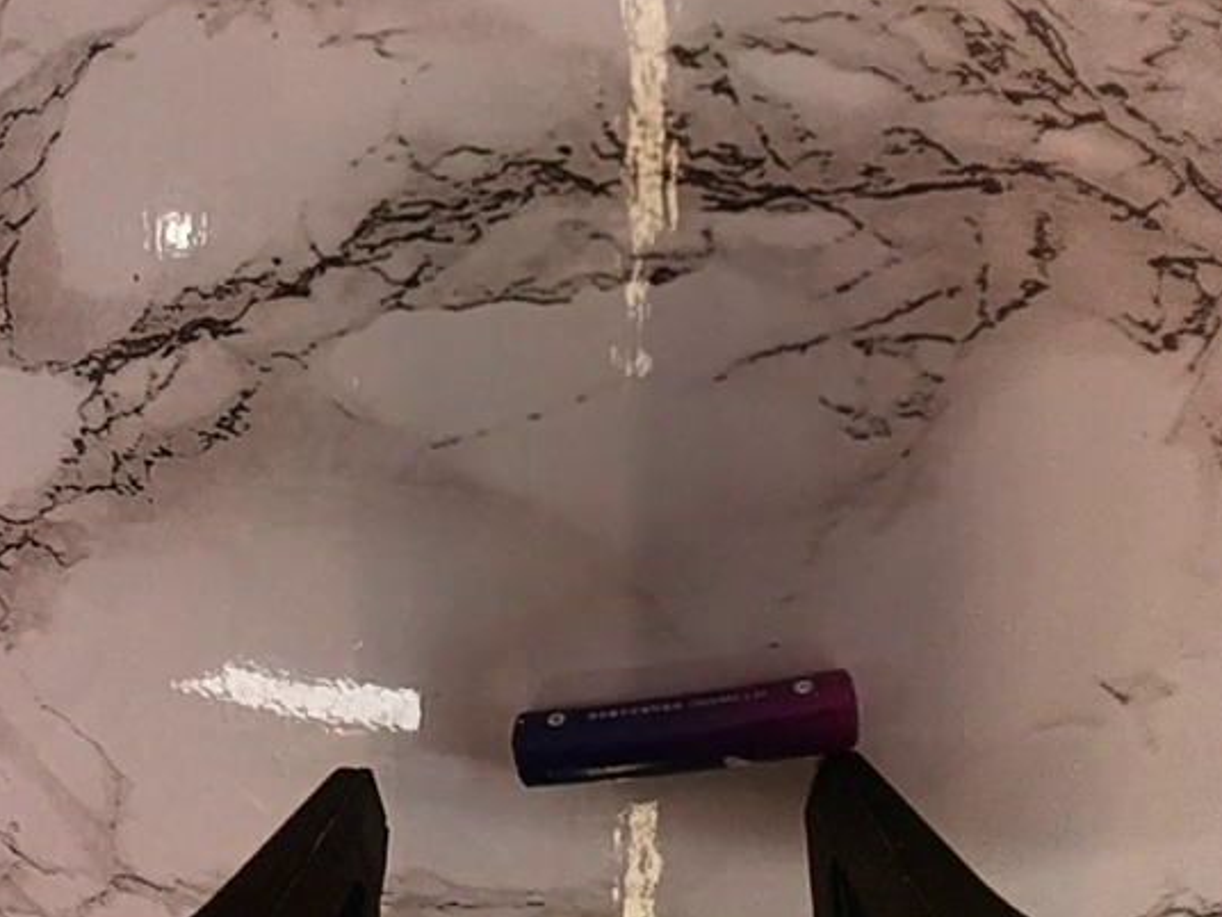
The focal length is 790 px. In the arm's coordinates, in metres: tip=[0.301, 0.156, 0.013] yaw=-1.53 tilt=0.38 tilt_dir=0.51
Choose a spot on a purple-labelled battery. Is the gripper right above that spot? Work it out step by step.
Purple-labelled battery: pixel (789, 719)
Spot straight below the gripper: (607, 773)
Gap right in the picture ≈ 0.024 m
Gap up in the picture ≈ 0.014 m
Picture right, in the arm's axes = (cos(yaw), sin(yaw)) = (cos(-1.53), sin(-1.53)) = (0.041, -0.999)
Picture up, in the arm's axes = (-sin(yaw), cos(yaw)) = (0.999, 0.041)
Move = gap right × picture right + gap up × picture up = 0.024 × (0.041, -0.999) + 0.014 × (0.999, 0.041) = (0.015, -0.023) m
Goal = tip + move = (0.301, 0.156) + (0.015, -0.023) = (0.316, 0.133) m
Length of the move = √(0.015² + (-0.023)²) = 0.027 m
Lined up (within 0.02 m)? 0.027 ≥ 0.02, so no
